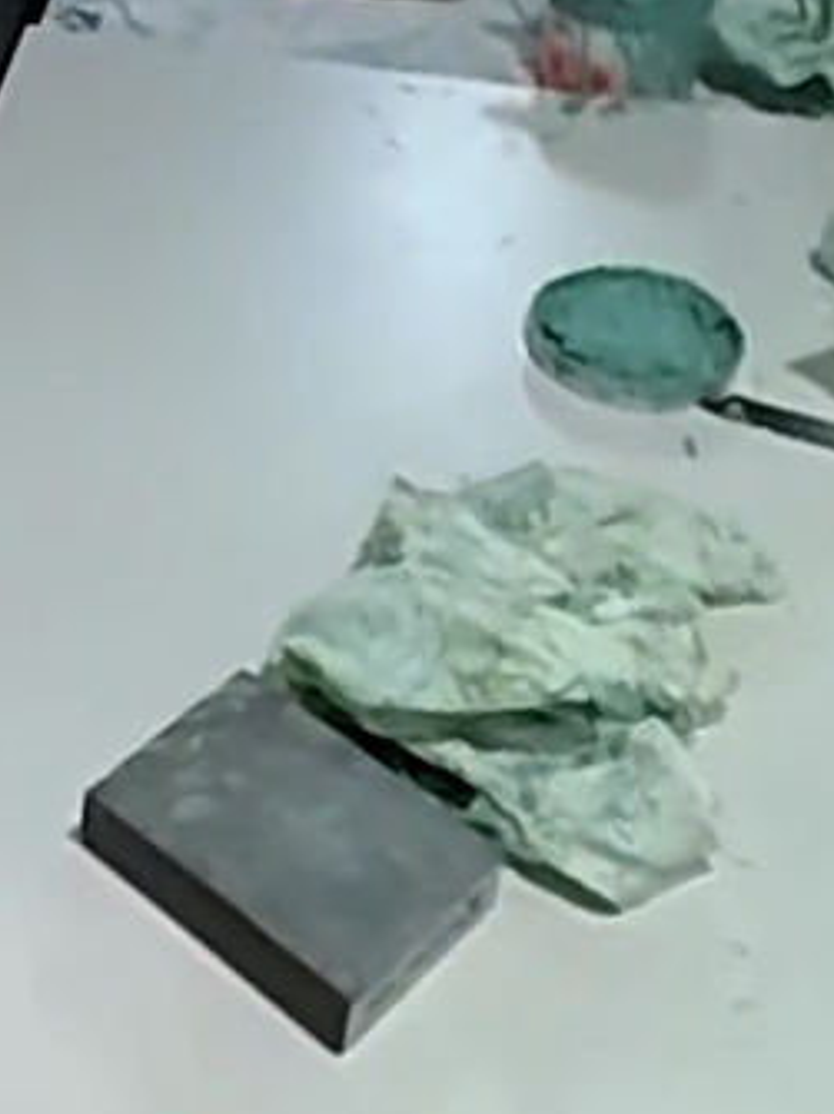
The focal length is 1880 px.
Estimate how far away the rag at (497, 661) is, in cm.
59.3
